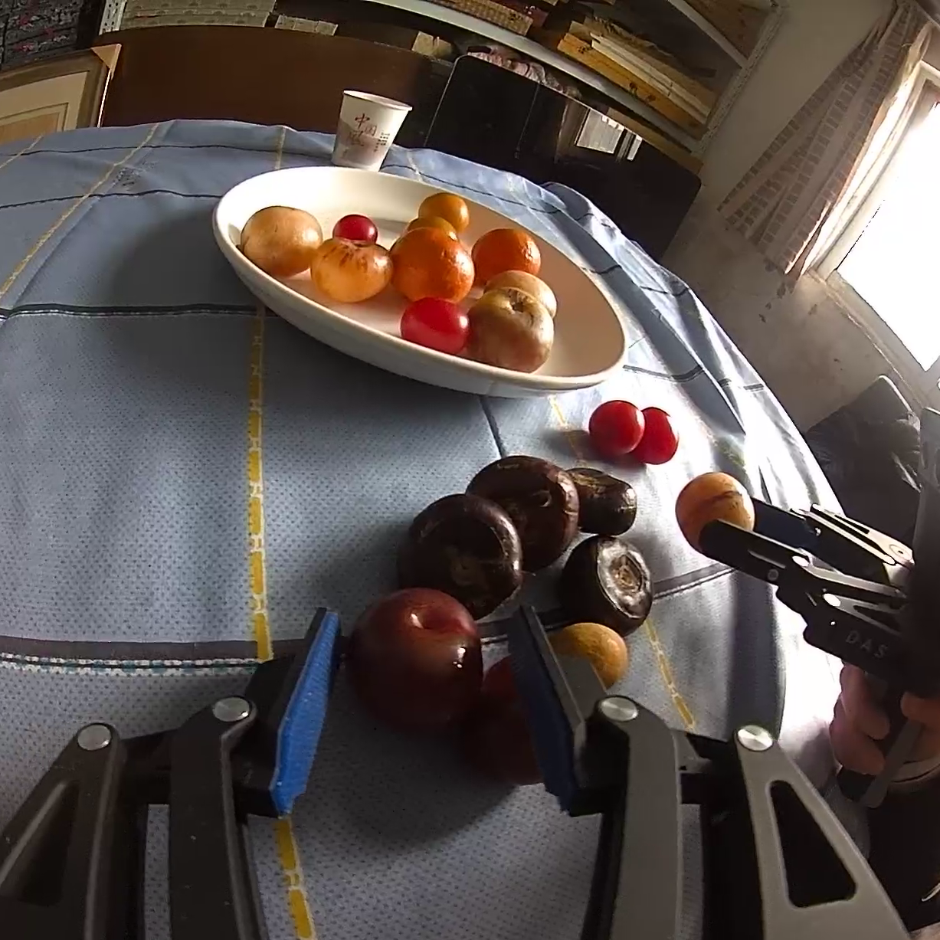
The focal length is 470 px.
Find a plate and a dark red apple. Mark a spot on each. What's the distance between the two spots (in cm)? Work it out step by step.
Plate: pixel (589, 340), depth ≈ 26.9 cm
Dark red apple: pixel (414, 648), depth ≈ 11.0 cm
Gap across the image ≈ 17.3 cm
Depth gap = 26.9 - 11.0 = 15.9 cm
Total distance = √(gap across the image² + depth gap²) = √(17.3² + 15.9²) = 23.5 cm
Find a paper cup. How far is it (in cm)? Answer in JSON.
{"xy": [372, 119], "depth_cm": 34.1}
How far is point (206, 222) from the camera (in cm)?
24.6
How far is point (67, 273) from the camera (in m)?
0.181
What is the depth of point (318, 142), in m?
0.413
